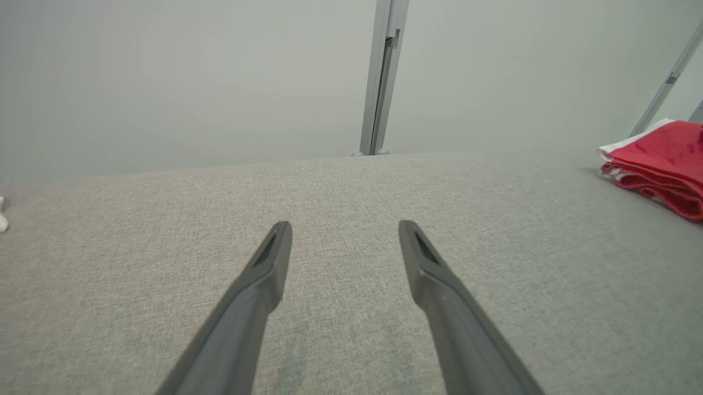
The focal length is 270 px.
What distance separates pixel (197, 164) from the camera? (in cm) Just the number. 56.9
How far would I have to move to get from pixel (575, 369) to pixel (102, 94) in a straight line? (in cm) Just the number. 69.7
For this image, is pixel (375, 312) less than 30 cm away from the camera? Return a boolean. true
Is pixel (485, 60) in front of pixel (575, 369), as seen from the camera? Return a boolean. false
the depth at pixel (74, 376)? (in cm) Just the number. 11.5
Compute the depth of pixel (102, 94) in camera coordinates. (in cm) Just the number. 45.1
distance pixel (375, 312) and pixel (485, 60)
(in cm) Just the number. 71.0
Roughly how far is pixel (74, 376) from pixel (197, 164) in the actual scene? (in cm) Just the number. 52.5
